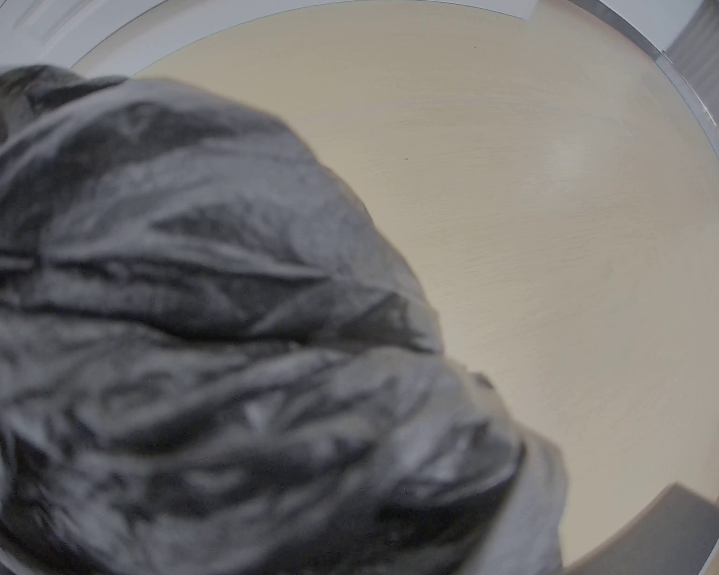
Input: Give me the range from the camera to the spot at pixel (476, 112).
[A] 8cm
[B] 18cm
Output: B
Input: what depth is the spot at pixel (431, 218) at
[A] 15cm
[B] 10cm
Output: A
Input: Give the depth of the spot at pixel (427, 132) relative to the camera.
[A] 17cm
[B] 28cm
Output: A
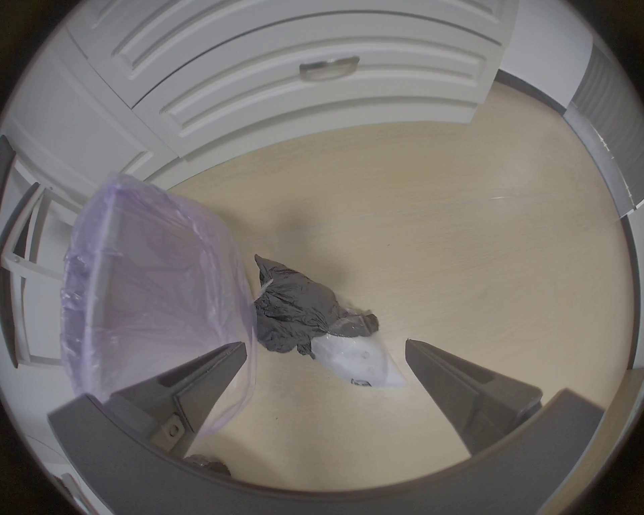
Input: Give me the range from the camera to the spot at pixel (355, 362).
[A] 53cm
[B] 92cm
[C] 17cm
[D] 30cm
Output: C
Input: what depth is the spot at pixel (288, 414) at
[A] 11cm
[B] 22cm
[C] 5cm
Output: B
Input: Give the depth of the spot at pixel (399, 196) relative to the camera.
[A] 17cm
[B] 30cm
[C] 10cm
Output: B
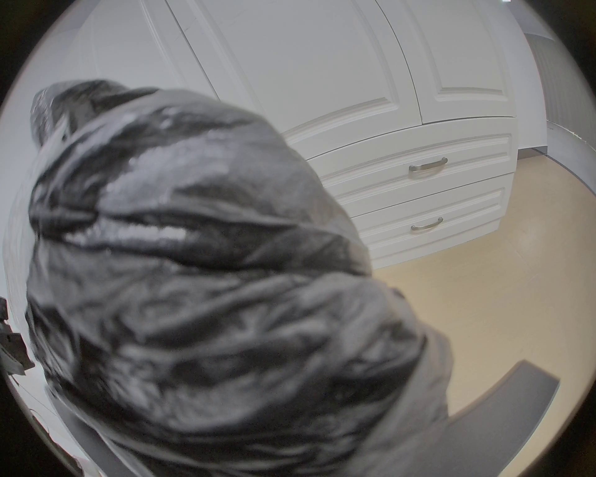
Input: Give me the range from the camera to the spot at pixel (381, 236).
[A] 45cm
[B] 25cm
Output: A
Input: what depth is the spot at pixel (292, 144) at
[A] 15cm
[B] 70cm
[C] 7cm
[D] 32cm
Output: D
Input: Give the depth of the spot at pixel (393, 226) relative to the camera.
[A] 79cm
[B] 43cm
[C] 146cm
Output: B
